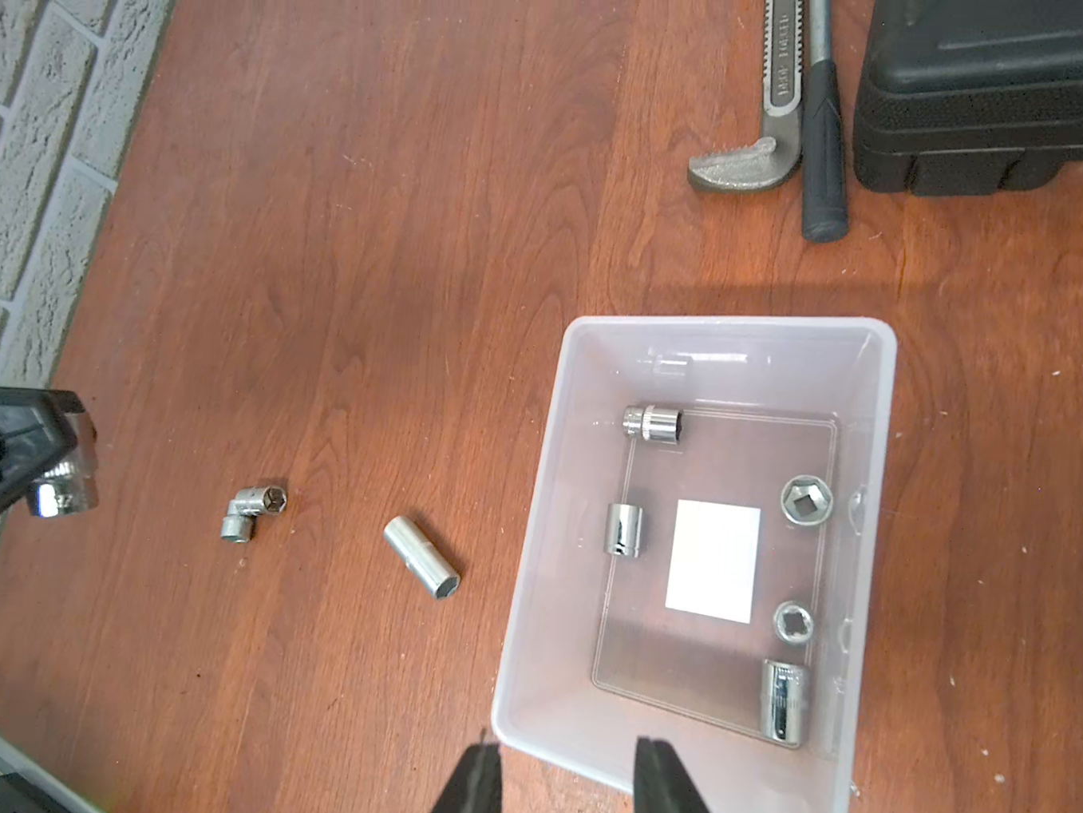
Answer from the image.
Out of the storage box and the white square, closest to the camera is the storage box.
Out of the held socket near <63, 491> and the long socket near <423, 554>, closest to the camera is the held socket.
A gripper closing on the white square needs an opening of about 3.6 centimeters.
